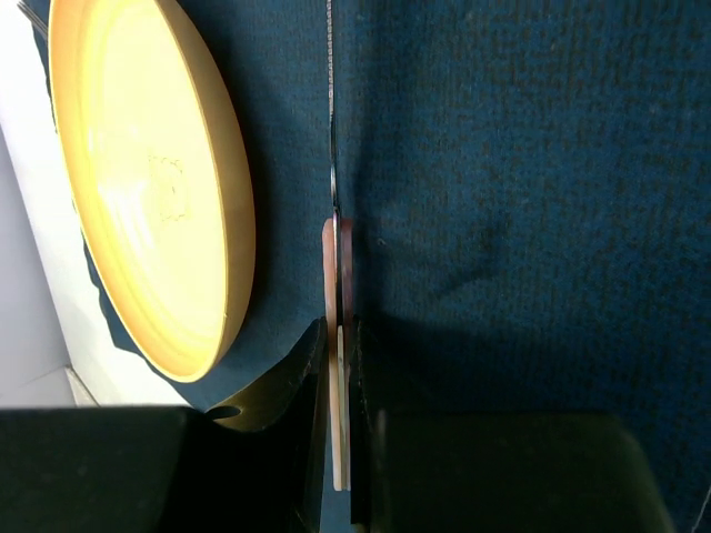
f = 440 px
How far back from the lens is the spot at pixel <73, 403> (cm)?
75.9 centimeters.

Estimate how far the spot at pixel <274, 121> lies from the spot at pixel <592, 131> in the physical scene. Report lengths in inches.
4.1 inches.

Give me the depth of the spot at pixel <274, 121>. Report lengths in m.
0.152 meters.

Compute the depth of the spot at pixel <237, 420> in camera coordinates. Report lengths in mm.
66 millimeters.

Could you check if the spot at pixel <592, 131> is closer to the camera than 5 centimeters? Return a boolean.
False

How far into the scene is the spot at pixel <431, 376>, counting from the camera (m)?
0.130 meters.

